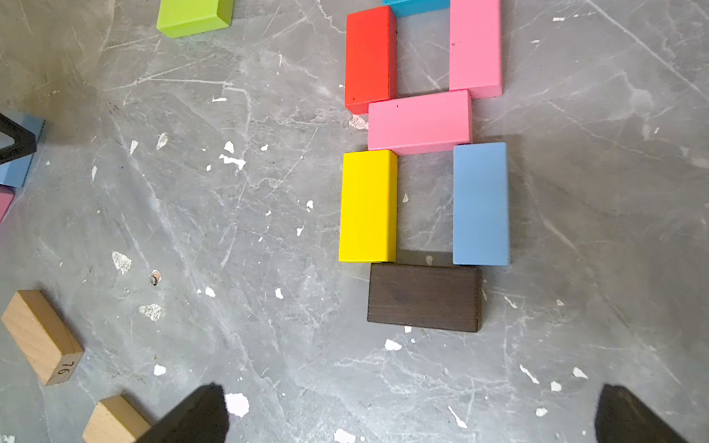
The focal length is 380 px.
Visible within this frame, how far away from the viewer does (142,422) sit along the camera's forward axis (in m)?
0.280

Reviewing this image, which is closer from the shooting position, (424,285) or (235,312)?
(424,285)

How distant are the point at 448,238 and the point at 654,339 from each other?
0.106 metres

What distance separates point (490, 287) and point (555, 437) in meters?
0.070

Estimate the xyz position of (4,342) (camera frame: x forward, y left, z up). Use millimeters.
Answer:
(350, 271, -86)

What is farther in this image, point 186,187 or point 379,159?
point 186,187

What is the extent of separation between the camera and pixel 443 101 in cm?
20.8

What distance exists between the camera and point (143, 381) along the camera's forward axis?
0.288 metres

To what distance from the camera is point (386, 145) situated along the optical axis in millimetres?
220

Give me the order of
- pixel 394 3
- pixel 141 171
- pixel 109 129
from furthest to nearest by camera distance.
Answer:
pixel 109 129
pixel 141 171
pixel 394 3

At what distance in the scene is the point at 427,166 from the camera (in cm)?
22.3

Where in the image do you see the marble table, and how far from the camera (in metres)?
(673,80), 0.173 metres

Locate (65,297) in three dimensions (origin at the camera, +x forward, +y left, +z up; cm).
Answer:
(33.0, 21.6, -5.2)

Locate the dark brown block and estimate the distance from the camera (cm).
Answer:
[424, 297], 20.1 cm

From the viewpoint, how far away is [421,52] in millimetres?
233

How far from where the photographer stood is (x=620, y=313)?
6.86 inches

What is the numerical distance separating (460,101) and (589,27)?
0.082 meters

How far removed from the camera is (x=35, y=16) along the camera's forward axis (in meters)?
0.407

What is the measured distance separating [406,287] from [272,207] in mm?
108
